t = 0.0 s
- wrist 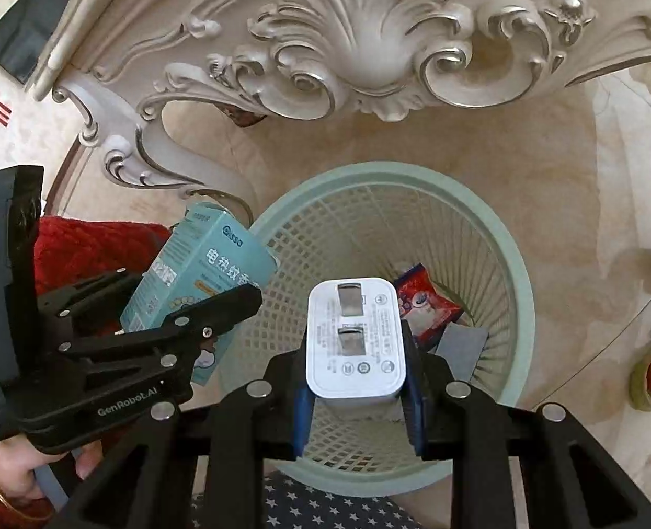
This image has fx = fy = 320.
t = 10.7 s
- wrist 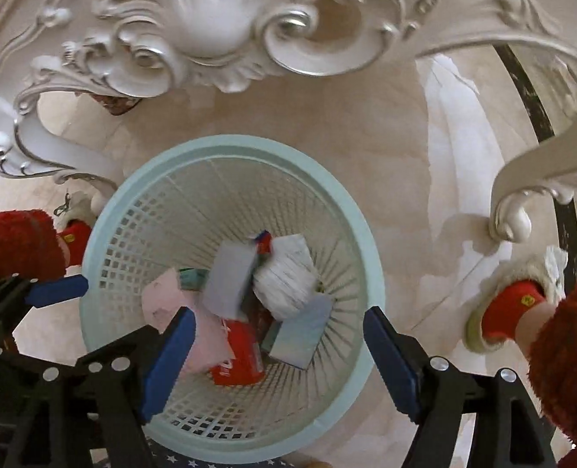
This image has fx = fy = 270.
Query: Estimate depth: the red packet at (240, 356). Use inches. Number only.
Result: 9.4
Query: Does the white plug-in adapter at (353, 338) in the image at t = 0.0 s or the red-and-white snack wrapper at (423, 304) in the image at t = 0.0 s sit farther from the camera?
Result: red-and-white snack wrapper
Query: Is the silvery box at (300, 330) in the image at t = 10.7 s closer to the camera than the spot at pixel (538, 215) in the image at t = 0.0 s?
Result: Yes
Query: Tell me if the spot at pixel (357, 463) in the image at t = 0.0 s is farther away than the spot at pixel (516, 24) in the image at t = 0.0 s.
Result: Yes
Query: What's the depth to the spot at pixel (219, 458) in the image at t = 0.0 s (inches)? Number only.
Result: 2.2
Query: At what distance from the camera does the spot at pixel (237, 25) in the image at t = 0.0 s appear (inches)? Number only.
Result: 6.1
